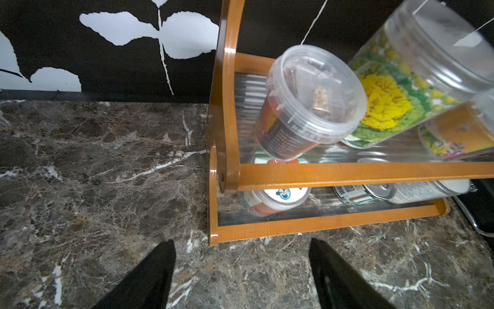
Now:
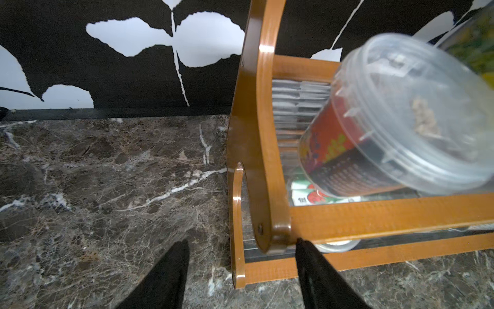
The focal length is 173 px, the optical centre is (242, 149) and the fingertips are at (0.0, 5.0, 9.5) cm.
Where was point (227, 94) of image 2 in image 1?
[208, 85]
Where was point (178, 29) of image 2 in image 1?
[164, 24]
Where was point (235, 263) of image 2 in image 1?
[209, 223]
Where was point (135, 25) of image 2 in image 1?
[125, 18]
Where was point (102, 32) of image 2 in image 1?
[94, 22]
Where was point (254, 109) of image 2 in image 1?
[221, 96]
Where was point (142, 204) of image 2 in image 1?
[129, 178]
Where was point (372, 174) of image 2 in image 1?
[290, 135]
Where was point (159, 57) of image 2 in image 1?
[146, 48]
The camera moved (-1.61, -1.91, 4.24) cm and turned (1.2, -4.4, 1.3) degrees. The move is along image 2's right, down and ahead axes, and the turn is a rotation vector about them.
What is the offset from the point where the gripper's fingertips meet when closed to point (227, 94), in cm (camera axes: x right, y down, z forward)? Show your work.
In image 1: (208, 85)
Lens distortion: small
Without the rotation = (208, 85) rotated by (-1.2, 4.4, -1.3) degrees = (220, 90)
Disparity in x = 220 − 227 = -7 px, too small to triangulate
Depth ≈ 32.0 cm
Right of the camera ≈ -2.8 cm
Down from the camera ≈ -9.5 cm
From the fingertips = (right, down, depth) − fingertips = (-2.8, -9.5, 32.0) − (0.0, 5.0, 9.5) = (-2.8, -14.5, 22.5) cm
Between the fingers? no
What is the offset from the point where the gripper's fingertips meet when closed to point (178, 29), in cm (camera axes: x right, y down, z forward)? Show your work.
In image 1: (164, 24)
Lens distortion: small
Without the rotation = (164, 24) rotated by (-1.2, 4.4, -1.3) degrees = (178, 35)
Disparity in y = 35 − 29 = 6 px, too small to triangulate
Depth ≈ 21.3 cm
Right of the camera ≈ -7.8 cm
Down from the camera ≈ -13.9 cm
From the fingertips = (right, down, depth) − fingertips = (-7.8, -13.9, 21.3) − (0.0, 5.0, 9.5) = (-7.8, -18.9, 11.8) cm
Between the fingers? no
